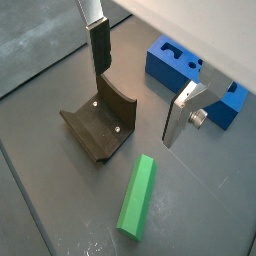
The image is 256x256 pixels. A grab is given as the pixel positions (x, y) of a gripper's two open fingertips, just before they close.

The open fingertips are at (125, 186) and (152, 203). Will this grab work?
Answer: Yes

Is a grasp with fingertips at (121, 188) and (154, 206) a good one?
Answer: Yes

